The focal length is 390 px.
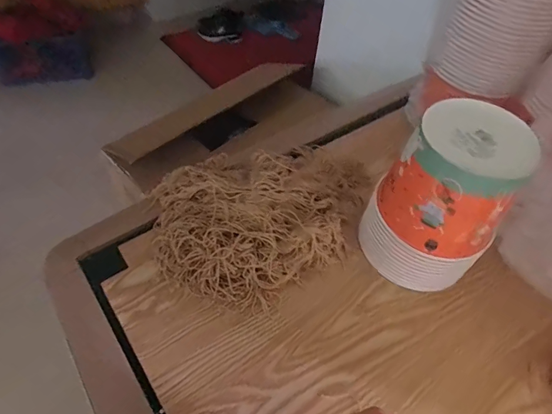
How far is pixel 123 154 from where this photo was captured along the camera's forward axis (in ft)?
3.530

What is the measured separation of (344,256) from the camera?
576mm

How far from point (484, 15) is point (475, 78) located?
9.5 centimetres

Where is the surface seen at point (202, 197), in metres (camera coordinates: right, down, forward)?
(-0.111, -0.014, 0.591)

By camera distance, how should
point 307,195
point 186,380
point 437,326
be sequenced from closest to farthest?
point 186,380 → point 437,326 → point 307,195

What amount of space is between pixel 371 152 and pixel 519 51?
258mm

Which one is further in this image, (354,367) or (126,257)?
(126,257)

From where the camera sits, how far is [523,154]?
0.429 metres

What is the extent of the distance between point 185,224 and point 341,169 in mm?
270

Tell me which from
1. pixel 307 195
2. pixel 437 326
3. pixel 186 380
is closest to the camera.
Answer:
pixel 186 380

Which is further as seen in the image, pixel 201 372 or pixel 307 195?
pixel 307 195

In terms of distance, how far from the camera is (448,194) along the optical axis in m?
0.422

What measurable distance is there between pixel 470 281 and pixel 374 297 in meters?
0.136

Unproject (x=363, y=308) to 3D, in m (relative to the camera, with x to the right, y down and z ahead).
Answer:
(0.118, 0.137, 0.531)

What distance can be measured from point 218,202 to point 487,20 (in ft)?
1.548

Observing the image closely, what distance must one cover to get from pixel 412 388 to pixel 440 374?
0.040m

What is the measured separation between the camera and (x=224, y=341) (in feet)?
1.640

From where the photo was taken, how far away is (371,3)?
1129mm

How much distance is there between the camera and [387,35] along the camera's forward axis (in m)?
1.183

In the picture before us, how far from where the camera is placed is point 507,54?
0.577m

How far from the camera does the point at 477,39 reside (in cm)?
60.0

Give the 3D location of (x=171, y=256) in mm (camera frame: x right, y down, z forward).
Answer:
(-146, 69, 547)
